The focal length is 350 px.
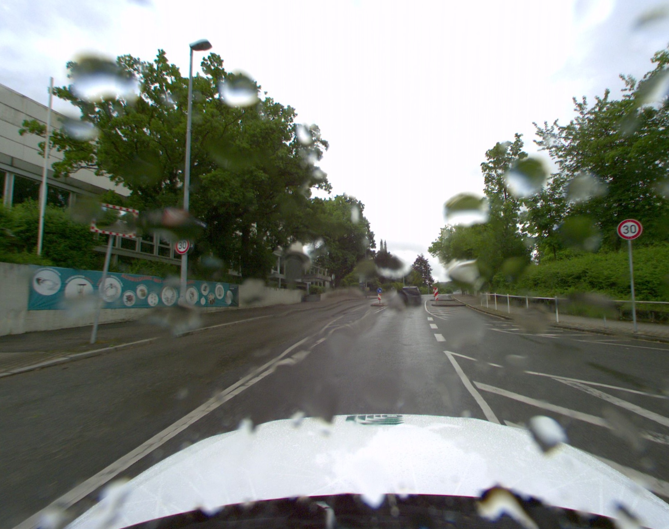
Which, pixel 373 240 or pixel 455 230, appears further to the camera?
pixel 455 230

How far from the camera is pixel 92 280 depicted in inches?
554

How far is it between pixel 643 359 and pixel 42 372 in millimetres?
11391

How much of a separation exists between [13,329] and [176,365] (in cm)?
801

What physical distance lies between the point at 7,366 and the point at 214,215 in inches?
566

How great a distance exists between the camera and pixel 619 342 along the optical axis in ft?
27.0

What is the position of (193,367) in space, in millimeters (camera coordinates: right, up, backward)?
(-2656, -1971, -6865)

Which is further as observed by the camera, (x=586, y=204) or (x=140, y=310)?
(x=586, y=204)

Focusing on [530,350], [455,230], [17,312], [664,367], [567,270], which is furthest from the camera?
[455,230]

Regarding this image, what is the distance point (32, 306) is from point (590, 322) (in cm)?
1891

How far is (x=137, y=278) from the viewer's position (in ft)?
52.3

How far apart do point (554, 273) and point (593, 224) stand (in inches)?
177

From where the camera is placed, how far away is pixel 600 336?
369 inches

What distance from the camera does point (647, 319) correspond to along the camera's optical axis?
11.0 m

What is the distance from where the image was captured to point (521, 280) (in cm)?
2041

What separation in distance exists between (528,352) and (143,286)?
51.2ft

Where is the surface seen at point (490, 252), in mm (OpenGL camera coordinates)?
(12635, 973, -26898)

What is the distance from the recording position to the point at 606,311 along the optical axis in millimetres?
12346

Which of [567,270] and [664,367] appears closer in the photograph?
[664,367]

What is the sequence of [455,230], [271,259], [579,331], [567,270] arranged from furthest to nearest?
1. [455,230]
2. [271,259]
3. [567,270]
4. [579,331]

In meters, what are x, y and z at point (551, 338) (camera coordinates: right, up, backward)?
(6.24, -2.08, -9.25)

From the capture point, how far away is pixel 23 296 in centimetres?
1191

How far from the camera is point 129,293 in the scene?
15.6 meters
